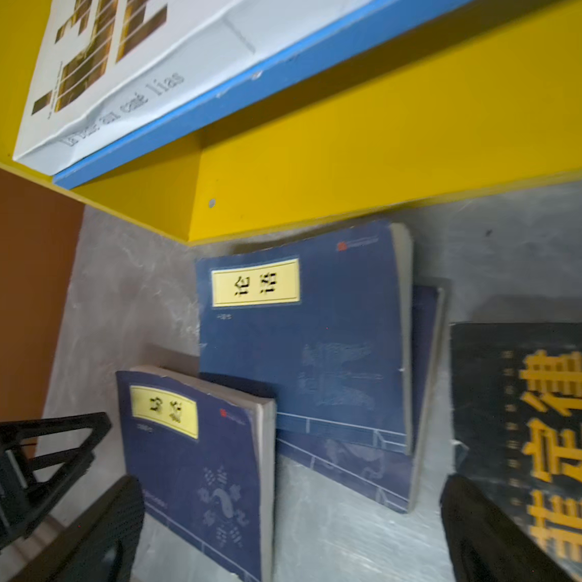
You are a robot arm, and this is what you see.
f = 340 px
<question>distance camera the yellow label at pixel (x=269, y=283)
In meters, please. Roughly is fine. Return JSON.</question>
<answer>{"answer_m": 0.28}</answer>
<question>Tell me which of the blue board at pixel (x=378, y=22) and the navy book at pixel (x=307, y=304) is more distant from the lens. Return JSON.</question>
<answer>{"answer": "navy book"}</answer>
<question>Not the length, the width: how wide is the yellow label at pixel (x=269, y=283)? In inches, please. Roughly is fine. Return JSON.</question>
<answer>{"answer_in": 1}</answer>
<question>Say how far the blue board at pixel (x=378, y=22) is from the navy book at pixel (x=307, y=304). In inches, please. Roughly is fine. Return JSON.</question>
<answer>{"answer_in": 6}</answer>
